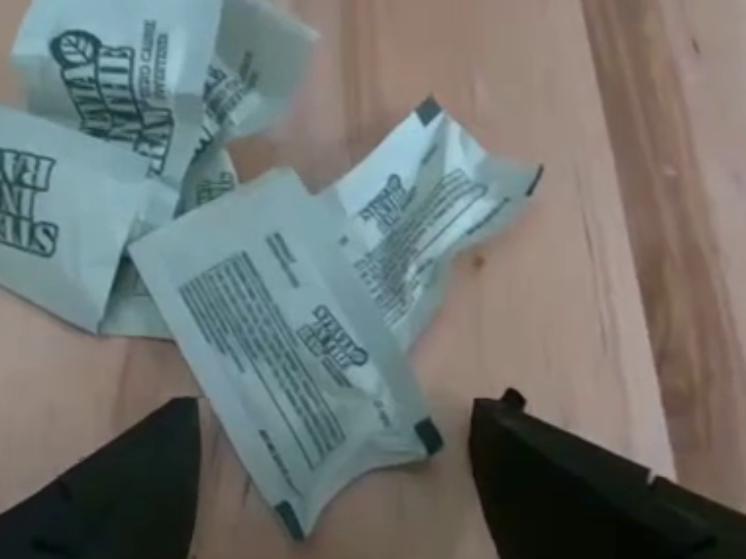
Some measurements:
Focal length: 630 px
> How wide does the hand have to open to take the packet at pixel [287, 344]?
~34 mm
> What does the packet at pixel [287, 344] measure lengthwise?
~56 mm
> How far into the scene is the packet at pixel [287, 344], counting from the camera?
~111 mm
